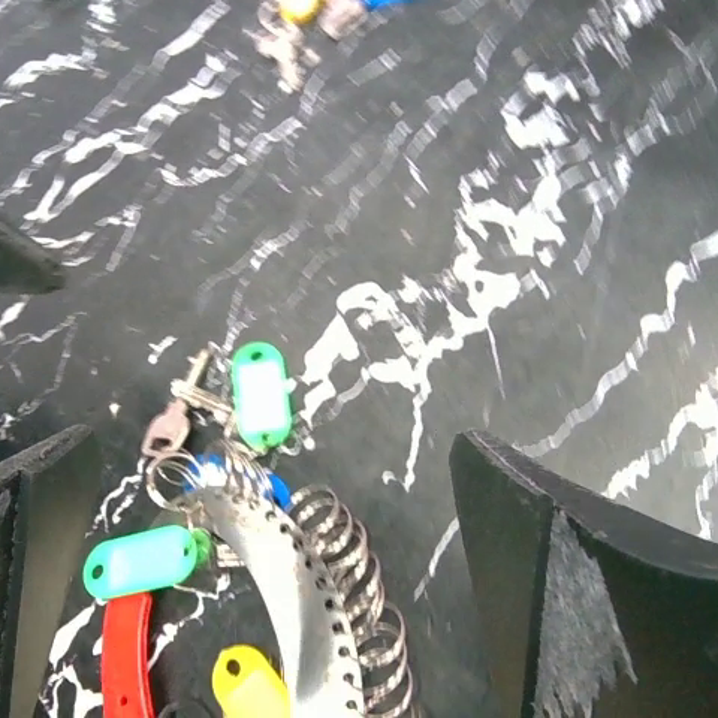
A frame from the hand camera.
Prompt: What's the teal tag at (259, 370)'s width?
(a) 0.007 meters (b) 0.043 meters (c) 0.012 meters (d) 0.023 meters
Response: (d) 0.023 meters

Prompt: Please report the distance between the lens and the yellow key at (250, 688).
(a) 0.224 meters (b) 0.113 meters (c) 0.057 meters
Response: (a) 0.224 meters

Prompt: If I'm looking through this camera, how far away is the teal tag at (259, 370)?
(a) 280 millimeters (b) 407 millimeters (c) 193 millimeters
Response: (a) 280 millimeters

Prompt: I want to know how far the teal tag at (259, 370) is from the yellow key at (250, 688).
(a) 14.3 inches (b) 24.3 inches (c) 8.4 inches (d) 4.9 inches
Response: (d) 4.9 inches

